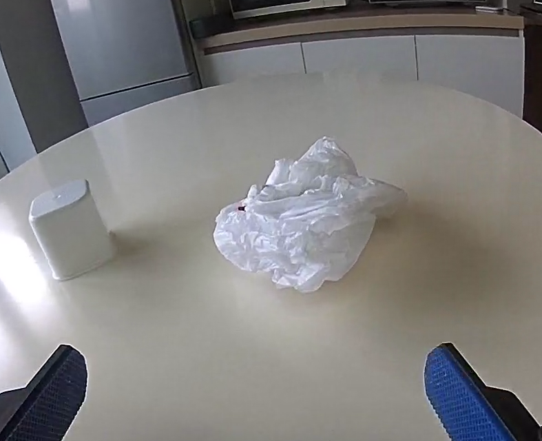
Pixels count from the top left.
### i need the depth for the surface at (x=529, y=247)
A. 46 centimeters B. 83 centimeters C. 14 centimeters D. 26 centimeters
D

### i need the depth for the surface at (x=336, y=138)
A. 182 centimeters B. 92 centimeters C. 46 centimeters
C

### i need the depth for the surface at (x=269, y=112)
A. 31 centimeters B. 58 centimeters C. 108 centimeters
B

